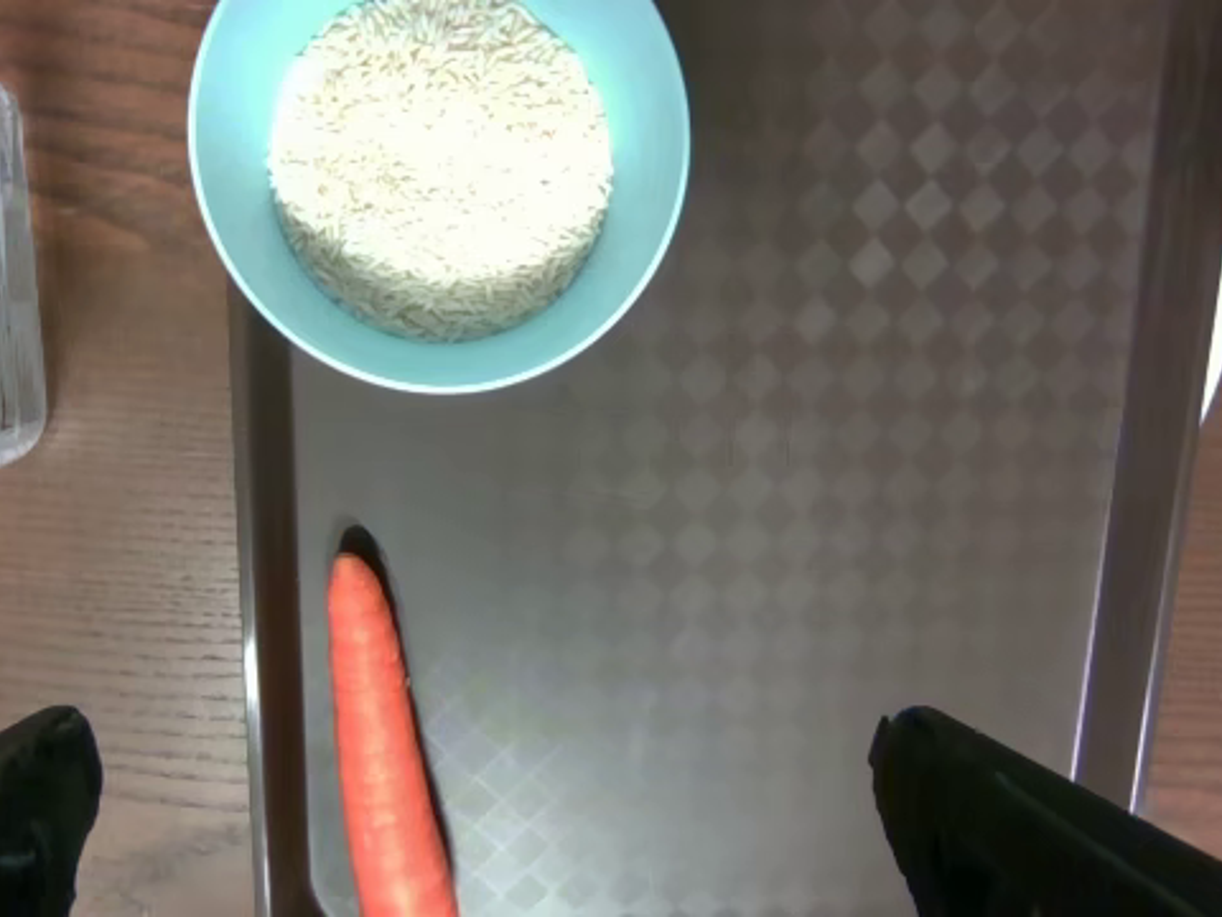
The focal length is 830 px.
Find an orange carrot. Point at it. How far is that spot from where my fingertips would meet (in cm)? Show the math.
Where the fingertips would meet: pixel (484, 751), depth: about 9.5 cm
Orange carrot: pixel (398, 854), depth: about 25.0 cm
Ahead = object depth - fingertip depth = 25.0 - 9.5 = 15.5 cm
Right of the fingertips: about -2.8 cm
Down from the fingertips: about 8.7 cm
Total distance = sqrt(ahead^2 + right^2 + down^2) = sqrt(15.5^2 + (-2.8)^2 + 8.7^2) = 18.0 cm
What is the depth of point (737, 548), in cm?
26.9
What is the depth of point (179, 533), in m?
0.26
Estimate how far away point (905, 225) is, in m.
0.26
